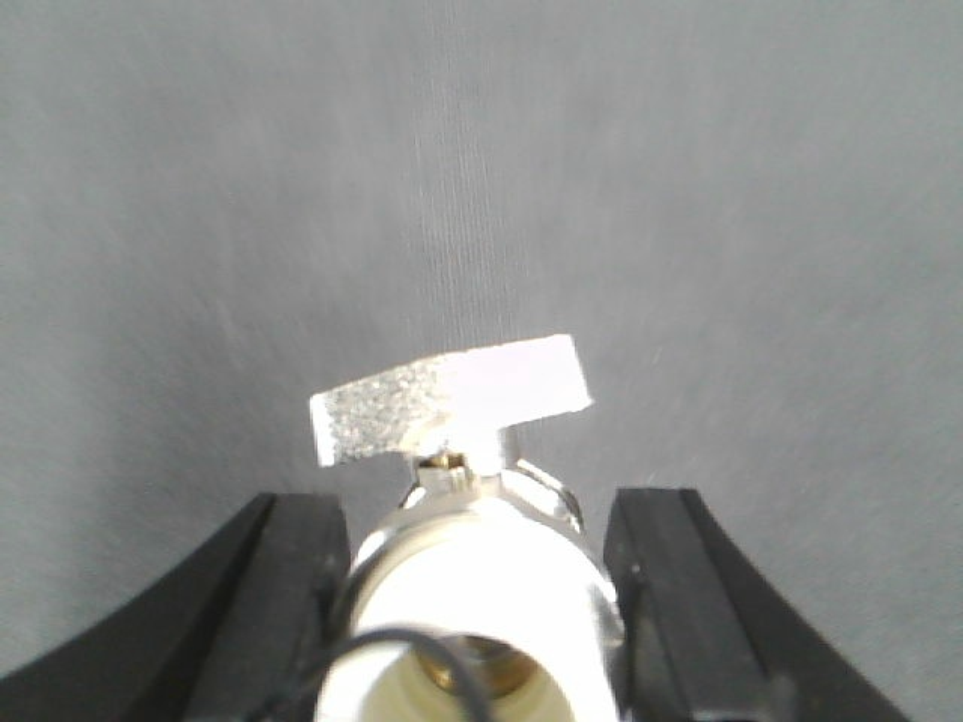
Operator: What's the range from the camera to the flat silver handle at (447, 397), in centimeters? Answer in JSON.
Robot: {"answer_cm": 10.5}
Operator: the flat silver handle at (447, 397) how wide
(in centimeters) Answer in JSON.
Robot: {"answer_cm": 1.4}
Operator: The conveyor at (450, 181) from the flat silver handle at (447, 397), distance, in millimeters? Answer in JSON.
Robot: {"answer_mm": 249}
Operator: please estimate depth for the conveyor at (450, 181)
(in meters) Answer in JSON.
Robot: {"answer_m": 0.342}
